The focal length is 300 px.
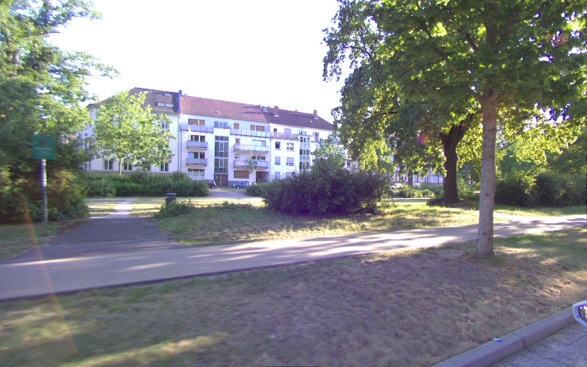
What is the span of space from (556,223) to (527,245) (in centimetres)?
552

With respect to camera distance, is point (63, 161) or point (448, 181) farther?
point (448, 181)

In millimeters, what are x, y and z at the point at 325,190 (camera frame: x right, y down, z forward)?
(961, 140, 9644)

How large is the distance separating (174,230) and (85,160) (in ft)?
13.1

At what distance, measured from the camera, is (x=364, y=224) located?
903cm

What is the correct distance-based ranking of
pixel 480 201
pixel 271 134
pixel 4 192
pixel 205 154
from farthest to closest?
pixel 271 134 > pixel 205 154 > pixel 4 192 > pixel 480 201

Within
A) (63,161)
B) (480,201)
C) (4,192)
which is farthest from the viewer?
(63,161)

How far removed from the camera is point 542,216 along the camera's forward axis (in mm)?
12435

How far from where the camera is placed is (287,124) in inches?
2317

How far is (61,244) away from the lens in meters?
5.65

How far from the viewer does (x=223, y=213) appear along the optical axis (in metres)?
9.06

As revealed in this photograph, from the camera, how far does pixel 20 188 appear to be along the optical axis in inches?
278

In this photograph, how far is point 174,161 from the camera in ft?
162

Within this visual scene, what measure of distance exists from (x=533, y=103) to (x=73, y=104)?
35.9 metres

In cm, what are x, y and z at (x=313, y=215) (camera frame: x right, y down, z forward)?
(57, 93, 982)

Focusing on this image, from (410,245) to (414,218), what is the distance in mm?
4333

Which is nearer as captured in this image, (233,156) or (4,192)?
(4,192)

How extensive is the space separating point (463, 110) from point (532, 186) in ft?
58.1

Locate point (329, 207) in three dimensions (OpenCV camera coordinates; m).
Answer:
(1.25, 0.77, 11.20)

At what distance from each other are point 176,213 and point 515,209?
15.4 meters

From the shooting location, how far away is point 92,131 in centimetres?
3763

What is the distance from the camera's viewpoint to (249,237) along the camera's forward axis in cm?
691

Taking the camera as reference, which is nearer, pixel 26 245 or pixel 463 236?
pixel 26 245
